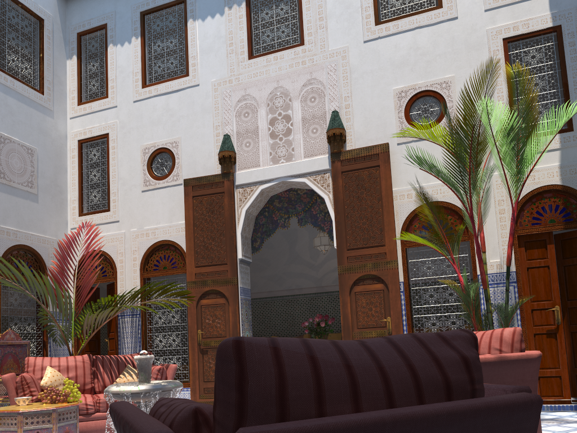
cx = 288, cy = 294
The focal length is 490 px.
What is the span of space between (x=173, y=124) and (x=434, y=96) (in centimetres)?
287

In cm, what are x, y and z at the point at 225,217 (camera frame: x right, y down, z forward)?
(-67, -82, 525)

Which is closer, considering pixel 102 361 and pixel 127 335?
pixel 102 361

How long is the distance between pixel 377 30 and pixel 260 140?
157 cm

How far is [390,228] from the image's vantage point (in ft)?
15.2

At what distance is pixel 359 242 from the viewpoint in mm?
4730

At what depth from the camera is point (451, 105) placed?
4593 millimetres

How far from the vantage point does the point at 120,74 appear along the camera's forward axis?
598 centimetres

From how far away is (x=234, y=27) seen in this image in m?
5.46

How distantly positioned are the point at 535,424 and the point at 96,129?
6.26 meters

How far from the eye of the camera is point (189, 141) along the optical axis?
18.2 feet

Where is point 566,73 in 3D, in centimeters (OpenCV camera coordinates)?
(241, -192, 428)

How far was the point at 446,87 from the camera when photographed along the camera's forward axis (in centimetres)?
462

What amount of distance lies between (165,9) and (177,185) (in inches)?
85.5

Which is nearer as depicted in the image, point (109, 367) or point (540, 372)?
point (540, 372)

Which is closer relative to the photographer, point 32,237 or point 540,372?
point 540,372

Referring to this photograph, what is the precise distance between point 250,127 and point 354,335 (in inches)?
98.0

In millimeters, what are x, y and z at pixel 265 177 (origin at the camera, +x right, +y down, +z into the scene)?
(-239, -1223, 5176)

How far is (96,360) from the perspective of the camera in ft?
14.9

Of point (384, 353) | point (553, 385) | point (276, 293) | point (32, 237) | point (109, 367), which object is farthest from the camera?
point (276, 293)

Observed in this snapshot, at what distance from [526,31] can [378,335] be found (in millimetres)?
3031

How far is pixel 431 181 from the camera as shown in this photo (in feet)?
15.1

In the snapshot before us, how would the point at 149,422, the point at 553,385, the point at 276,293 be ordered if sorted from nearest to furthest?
the point at 149,422
the point at 553,385
the point at 276,293
